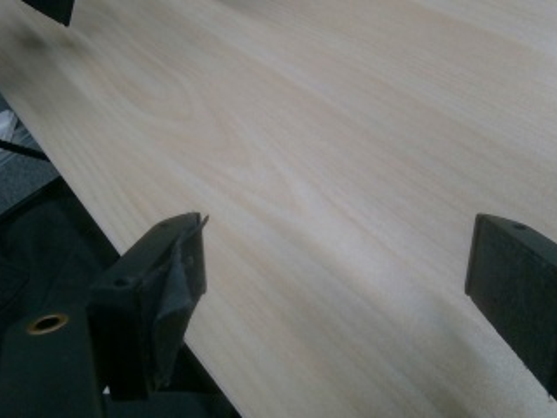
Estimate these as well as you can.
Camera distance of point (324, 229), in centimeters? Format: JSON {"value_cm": 14}
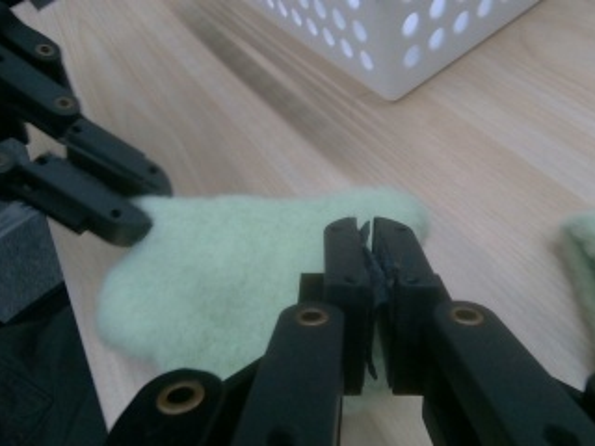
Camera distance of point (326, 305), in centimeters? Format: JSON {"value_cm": 7}
